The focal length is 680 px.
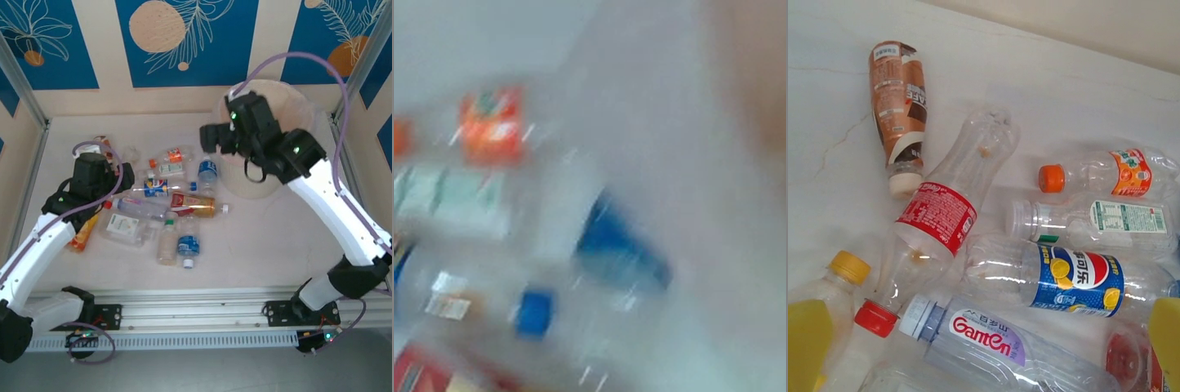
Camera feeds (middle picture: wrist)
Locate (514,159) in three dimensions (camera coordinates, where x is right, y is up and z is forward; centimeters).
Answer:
(-5.4, 2.6, 48.0)

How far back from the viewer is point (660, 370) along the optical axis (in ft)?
1.48

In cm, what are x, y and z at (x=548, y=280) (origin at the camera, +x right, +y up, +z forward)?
(-2.9, -5.7, 47.5)

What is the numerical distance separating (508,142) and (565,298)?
0.11 m

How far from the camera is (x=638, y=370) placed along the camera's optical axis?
0.45 metres

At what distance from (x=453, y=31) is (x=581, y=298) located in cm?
26.7

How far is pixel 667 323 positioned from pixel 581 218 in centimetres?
9.6

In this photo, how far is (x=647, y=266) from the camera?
1.434ft

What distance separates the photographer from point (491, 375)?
412mm

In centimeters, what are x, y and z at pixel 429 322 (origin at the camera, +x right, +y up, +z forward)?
(-10.4, -8.0, 44.4)

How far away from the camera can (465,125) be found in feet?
1.56

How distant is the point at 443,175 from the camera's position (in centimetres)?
46.1

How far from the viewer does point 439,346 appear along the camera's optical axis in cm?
42.3

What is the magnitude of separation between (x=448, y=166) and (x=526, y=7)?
0.19 metres

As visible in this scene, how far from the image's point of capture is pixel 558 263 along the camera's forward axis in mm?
485

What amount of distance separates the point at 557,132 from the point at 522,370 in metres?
0.16

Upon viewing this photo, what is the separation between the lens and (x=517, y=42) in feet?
1.87

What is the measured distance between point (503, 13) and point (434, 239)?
0.23 meters
